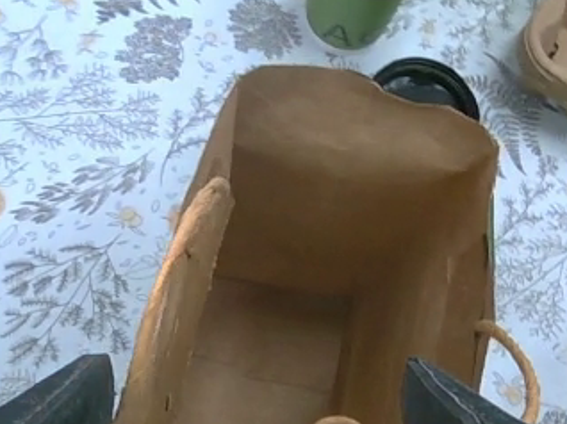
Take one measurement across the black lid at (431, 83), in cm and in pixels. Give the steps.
Real size ≈ 7.8 cm
Opposite edges: (381, 68), (475, 96)
Size in the image = √((475 − 381)² + (96 − 68)²) = 98 px
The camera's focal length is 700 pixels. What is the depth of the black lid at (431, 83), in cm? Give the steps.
Distance from the camera = focal length × real size / size in the image = 700 × 7.8 / 98 = 55.7 cm
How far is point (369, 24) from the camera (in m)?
0.522
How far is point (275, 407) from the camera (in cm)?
47.9
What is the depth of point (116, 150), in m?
0.533
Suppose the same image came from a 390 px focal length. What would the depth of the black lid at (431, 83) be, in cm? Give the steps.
Distance from the camera = focal length × real size / size in the image = 390 × 7.8 / 98 = 31.0 cm
